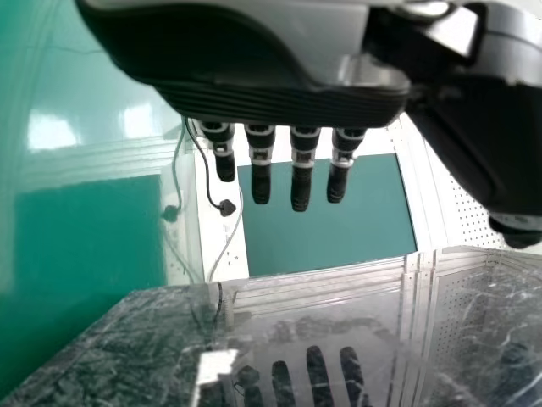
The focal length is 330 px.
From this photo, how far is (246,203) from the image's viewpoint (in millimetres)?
718
